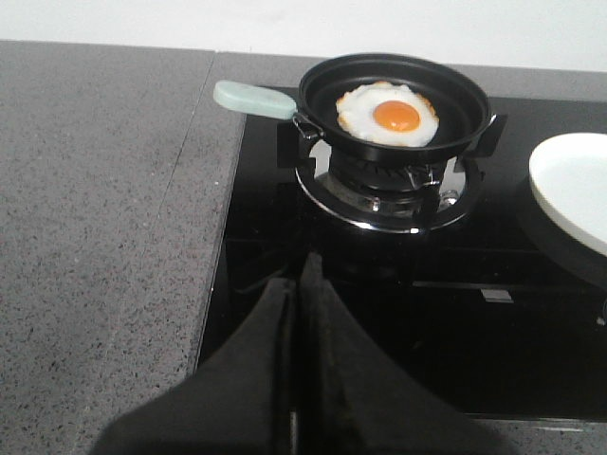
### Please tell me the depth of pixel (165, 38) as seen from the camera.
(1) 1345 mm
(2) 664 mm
2

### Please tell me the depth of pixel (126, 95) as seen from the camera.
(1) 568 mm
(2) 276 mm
1

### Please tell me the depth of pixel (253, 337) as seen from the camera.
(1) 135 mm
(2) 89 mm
2

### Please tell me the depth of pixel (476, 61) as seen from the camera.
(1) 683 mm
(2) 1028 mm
1

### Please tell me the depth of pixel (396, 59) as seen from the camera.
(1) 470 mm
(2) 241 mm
1

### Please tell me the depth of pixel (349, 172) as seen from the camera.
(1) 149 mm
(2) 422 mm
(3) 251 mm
2

